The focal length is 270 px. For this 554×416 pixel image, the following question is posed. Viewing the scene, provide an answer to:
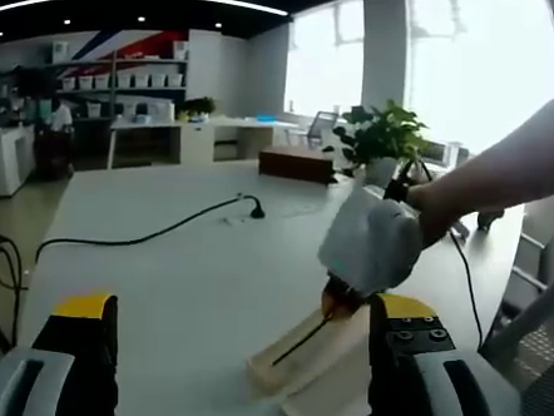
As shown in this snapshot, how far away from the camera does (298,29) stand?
12.470 feet

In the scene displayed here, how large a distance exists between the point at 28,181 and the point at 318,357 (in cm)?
443.7

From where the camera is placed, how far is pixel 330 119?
3.089m

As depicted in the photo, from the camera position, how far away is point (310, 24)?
3562 millimetres

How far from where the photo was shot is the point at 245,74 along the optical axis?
5.419 metres

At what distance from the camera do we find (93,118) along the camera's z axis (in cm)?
412.9

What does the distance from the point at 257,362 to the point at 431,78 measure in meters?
2.854

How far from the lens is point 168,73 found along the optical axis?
4585 mm

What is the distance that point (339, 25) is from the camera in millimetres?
3076

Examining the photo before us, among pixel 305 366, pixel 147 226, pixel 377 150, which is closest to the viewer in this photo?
pixel 305 366

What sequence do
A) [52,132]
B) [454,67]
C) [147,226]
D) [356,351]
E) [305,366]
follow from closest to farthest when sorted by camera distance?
[305,366]
[356,351]
[147,226]
[454,67]
[52,132]

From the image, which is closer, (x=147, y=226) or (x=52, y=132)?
(x=147, y=226)

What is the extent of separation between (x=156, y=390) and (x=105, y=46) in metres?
6.170

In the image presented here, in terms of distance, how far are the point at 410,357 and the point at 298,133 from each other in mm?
3360

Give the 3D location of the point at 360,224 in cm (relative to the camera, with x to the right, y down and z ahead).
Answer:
(6.2, 1.3, 19.1)

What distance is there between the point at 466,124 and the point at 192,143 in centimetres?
294.0

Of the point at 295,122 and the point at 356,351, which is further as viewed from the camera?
the point at 295,122

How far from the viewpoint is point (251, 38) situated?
5.033 meters

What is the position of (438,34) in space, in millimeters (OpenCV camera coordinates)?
(1717, -1677, 1902)

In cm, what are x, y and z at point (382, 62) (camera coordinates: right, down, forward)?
(126.3, -162.0, 253.9)

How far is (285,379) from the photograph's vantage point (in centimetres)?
27.3

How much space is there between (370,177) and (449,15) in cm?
230.5
